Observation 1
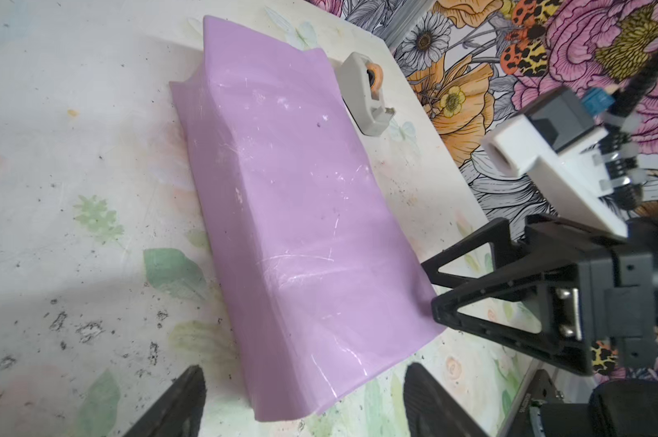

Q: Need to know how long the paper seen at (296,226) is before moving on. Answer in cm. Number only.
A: 26.1
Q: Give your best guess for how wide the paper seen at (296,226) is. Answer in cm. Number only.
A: 14.7
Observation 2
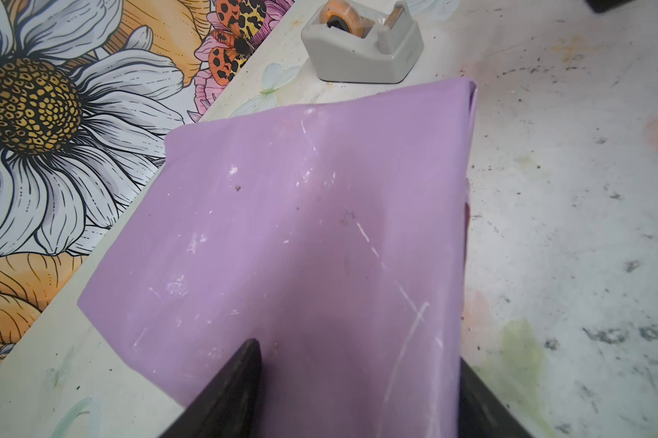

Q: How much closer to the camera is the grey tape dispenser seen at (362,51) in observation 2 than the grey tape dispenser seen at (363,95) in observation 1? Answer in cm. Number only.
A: 18.2
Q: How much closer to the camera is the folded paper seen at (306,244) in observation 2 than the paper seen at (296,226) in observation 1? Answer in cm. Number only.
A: 6.8
